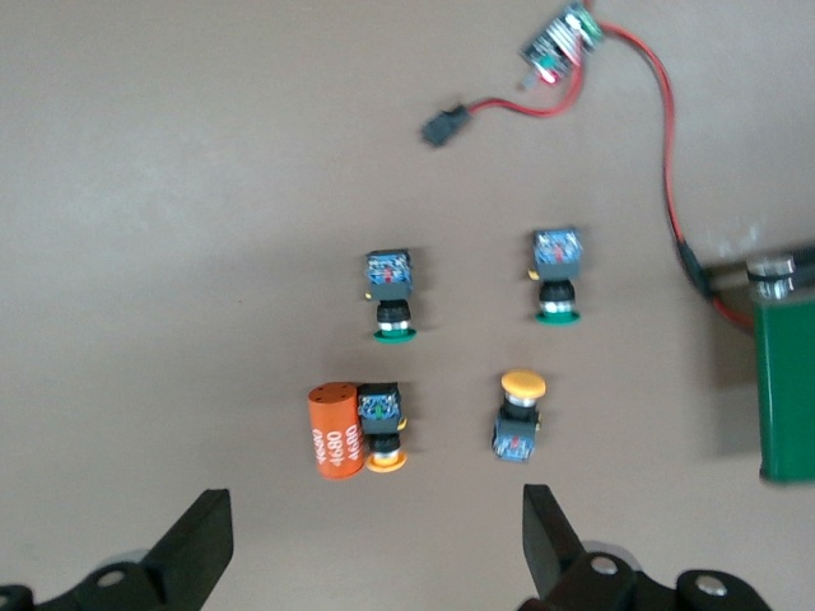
required jaw opening for the orange cylinder:
4.5 centimeters
the orange cylinder end-to-end length:
8.6 centimeters
true distance the yellow-capped button located at [522, 382] to the orange cylinder located at [333, 401]:
16.8 centimeters
